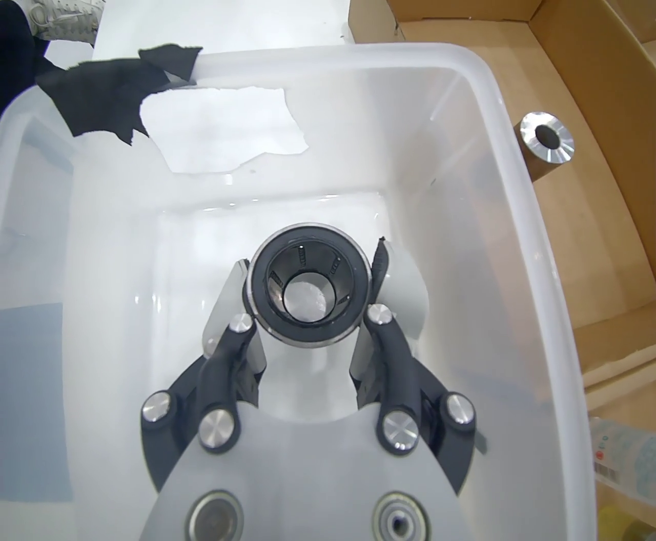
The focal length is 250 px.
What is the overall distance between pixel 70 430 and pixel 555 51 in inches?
19.83

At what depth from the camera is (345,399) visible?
15.3 centimetres

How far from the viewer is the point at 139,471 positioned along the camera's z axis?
13.7 cm

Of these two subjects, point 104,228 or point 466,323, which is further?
point 104,228

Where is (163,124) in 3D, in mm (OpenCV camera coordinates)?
(-72, -61, 109)

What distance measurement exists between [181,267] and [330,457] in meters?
0.16

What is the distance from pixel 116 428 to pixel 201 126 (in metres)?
0.18

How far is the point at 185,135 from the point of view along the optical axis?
0.12 metres

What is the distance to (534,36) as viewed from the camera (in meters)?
0.23

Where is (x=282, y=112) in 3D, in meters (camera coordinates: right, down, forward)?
(-0.018, -0.067, 0.111)

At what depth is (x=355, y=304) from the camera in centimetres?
10.1

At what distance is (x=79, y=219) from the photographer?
0.13 meters

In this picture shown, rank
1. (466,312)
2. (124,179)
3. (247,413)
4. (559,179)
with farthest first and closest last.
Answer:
(559,179) > (124,179) > (466,312) > (247,413)

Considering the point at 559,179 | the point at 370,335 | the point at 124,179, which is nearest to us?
the point at 370,335

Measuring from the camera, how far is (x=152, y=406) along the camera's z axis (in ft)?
0.21

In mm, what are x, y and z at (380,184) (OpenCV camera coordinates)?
(42, -53, 177)

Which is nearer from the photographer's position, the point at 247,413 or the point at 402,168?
the point at 247,413

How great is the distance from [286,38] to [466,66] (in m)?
0.21

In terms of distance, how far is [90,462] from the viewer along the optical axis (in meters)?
0.13

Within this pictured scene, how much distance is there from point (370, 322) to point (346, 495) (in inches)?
1.92

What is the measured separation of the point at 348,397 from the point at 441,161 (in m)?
0.15

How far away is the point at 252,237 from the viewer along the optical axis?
17.5 centimetres

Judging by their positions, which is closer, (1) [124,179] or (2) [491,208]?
(2) [491,208]
